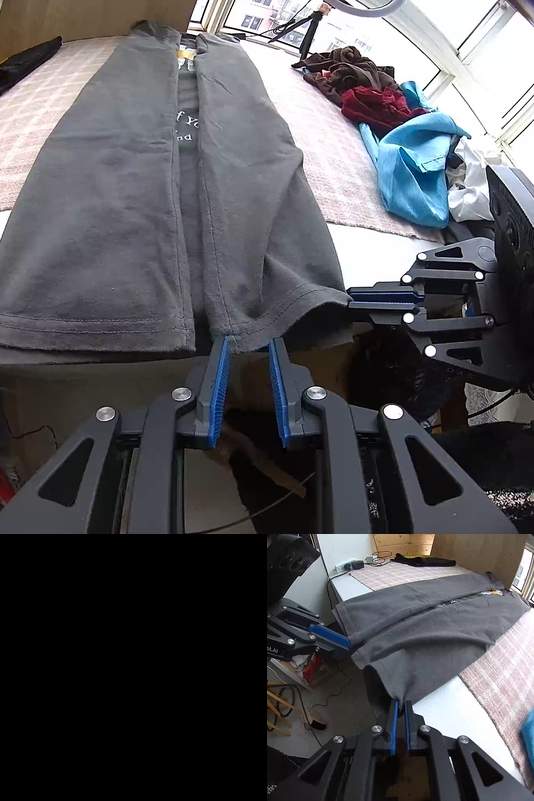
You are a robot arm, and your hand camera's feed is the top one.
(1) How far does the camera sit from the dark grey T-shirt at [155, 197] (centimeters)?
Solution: Roughly 15.4 centimeters from the viewpoint.
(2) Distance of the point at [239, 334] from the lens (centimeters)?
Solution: Looks like 14.1 centimeters.
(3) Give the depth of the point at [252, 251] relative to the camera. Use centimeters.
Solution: It's roughly 16.5 centimeters from the lens.
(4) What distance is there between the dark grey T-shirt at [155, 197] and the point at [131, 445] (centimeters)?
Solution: Looks like 14.5 centimeters.
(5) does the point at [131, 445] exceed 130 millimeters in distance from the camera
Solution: Nope.
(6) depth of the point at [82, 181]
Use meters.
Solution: Around 0.138 meters.
